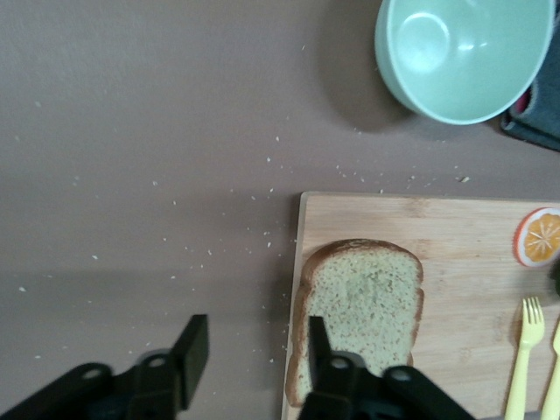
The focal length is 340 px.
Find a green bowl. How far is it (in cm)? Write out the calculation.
Location: (458, 60)
Edges: (377, 62), (542, 62)
Size in the image = 542 − 377 = 165 px
Physical size ≈ 11.3 cm
Distance from the camera = focal length × physical size ÷ size in the image = 340 × 11.3 ÷ 165 = 23.3 cm
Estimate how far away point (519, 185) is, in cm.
31.4
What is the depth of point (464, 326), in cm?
32.2
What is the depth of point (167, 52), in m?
0.23
